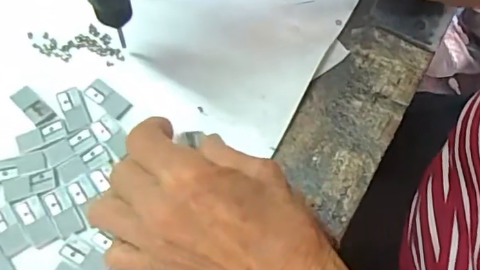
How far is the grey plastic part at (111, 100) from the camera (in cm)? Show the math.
Endpoints: (90, 84), (125, 114)
Physical size ≈ 2.8 cm
Apparent size = √((125 - 90)² + (114 - 84)²) = 46 px
Focal length ≈ 490 px
Depth = focal length × physical size / apparent size = 490 × 2.8 / 46 = 29.8 cm
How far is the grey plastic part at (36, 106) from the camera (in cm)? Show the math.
Endpoints: (18, 90), (48, 122)
Physical size ≈ 2.6 cm
Apparent size = √((48 - 18)² + (122 - 90)²) = 44 px
Depth = focal length × physical size / apparent size = 490 × 2.6 / 44 = 29.0 cm
